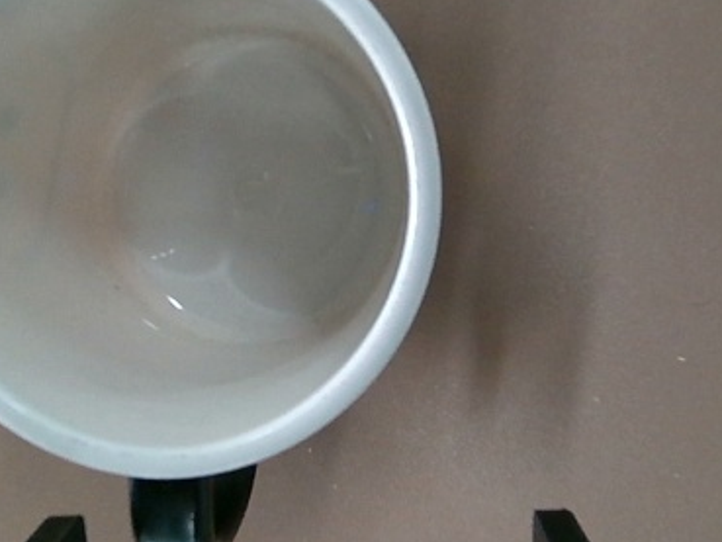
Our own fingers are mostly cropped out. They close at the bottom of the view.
* **side shift to align with the black handle located at <190, 517>:** 2.1 cm to the left
* **required vertical end effector shift to the black handle located at <190, 517>, wrist frame:** 1.4 cm up
* **depth to the black handle located at <190, 517>:** 13.7 cm
